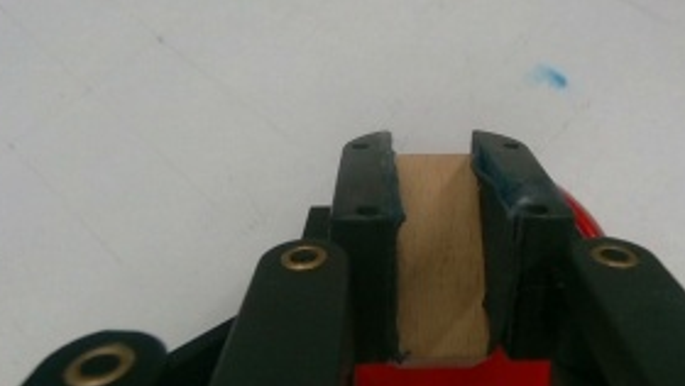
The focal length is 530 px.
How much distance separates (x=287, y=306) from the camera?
0.068m

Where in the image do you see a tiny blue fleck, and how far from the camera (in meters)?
[549,74], 0.171 meters

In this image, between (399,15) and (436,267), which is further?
(399,15)

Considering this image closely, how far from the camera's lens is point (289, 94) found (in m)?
0.181

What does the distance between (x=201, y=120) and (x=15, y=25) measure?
3.53 inches

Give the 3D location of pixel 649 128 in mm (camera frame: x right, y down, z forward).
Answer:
(96, -20, 157)

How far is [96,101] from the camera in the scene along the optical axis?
19.1 centimetres

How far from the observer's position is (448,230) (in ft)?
0.315

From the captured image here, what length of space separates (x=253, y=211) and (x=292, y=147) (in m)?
0.024

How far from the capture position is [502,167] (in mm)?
91

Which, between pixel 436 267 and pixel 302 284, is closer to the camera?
pixel 302 284

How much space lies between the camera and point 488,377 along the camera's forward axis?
118 millimetres

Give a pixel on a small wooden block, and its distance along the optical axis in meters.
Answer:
(441,257), 0.095 meters

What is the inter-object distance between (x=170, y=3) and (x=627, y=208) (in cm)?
17.6

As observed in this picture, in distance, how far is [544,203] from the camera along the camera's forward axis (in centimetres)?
8.1

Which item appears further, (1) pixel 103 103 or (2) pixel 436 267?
(1) pixel 103 103

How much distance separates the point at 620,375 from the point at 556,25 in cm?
15.2

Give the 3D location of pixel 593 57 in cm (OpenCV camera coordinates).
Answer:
(8.5, -4.6, 17.2)

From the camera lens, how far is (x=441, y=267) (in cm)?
9.4
